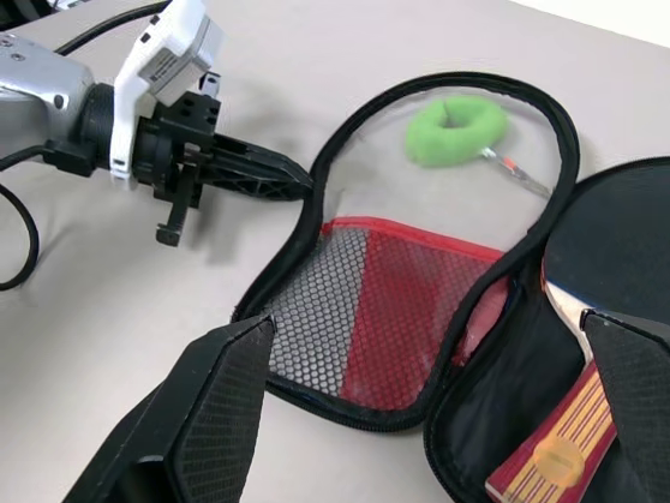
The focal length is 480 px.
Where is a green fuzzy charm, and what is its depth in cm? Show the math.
Location: (449, 132)
Edges: (406, 144), (505, 115)
Size in the image = √((505 - 406)² + (144 - 115)²) = 103 px
Real size ≈ 7.7 cm
Distance = focal length × real size / size in the image = 480 × 7.7 / 103 = 35.9 cm
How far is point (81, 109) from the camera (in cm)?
27.5
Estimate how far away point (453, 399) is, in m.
0.23
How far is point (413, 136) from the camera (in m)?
0.34
